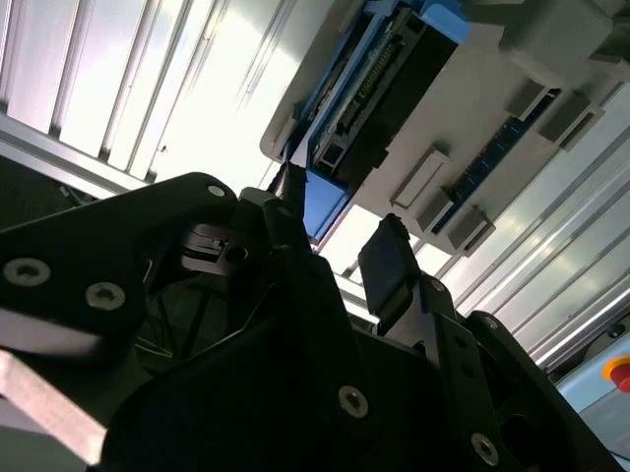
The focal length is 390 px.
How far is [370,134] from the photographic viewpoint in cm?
15.5

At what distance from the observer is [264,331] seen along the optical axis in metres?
0.080

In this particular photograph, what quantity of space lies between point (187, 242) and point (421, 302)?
6.6 centimetres

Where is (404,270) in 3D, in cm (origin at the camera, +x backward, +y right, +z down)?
(-12.4, 2.9, 1.2)

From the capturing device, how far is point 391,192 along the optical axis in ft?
1.076

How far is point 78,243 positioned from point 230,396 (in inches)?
1.53

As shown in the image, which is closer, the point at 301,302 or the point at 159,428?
the point at 159,428

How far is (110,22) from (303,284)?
0.284 metres

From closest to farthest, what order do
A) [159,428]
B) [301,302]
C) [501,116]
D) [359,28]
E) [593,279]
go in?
[159,428]
[301,302]
[359,28]
[501,116]
[593,279]

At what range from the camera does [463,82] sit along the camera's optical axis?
11.14 inches

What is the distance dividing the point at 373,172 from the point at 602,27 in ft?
0.611

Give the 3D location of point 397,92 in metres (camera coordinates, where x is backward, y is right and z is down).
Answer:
(-0.147, 0.032, -0.053)

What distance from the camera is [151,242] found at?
8.3 cm

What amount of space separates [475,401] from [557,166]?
31.8 centimetres

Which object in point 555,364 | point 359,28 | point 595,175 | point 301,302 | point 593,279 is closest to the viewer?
point 301,302

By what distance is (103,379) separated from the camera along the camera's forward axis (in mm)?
62

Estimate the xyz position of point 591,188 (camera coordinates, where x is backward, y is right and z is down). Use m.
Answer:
(-0.337, 0.242, -0.040)

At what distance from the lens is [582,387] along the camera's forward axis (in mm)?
409

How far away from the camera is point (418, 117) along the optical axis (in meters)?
0.296

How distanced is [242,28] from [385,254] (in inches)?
8.50

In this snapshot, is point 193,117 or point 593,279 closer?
point 193,117

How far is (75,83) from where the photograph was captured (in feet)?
0.960

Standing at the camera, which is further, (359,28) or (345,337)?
(359,28)
